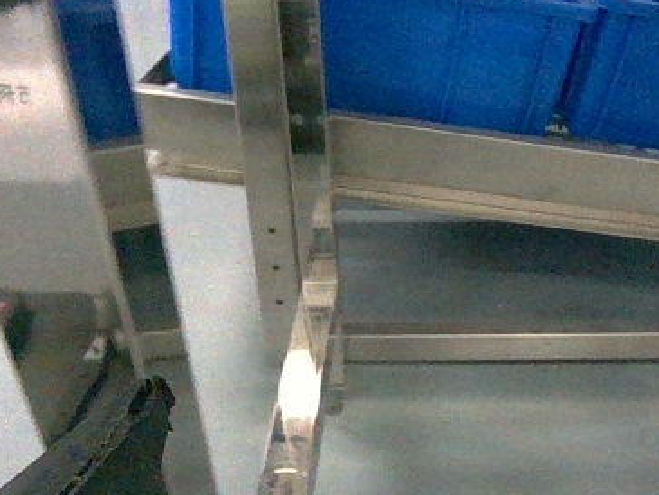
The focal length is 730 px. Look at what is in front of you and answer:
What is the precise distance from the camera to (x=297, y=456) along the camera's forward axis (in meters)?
0.584

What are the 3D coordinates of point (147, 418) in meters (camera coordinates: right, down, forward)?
(-0.023, 0.022, 0.097)

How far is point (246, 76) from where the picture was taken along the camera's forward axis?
28.38 inches

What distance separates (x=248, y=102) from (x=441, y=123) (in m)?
0.227

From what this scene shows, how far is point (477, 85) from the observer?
32.32 inches

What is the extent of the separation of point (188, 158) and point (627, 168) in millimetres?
509

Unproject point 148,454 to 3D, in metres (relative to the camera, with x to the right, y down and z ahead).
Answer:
(-0.024, 0.028, 0.099)

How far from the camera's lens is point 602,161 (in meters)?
0.809

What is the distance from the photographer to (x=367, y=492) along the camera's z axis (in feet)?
2.552

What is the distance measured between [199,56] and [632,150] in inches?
20.32

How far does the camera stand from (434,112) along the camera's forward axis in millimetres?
842

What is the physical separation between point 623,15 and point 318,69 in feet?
1.179

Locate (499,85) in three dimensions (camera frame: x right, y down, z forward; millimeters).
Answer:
(196, -187, 820)

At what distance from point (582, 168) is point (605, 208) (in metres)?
0.064

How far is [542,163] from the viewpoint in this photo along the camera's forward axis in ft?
2.678

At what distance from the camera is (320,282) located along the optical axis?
2.501ft

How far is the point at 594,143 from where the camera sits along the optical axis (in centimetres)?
84.1
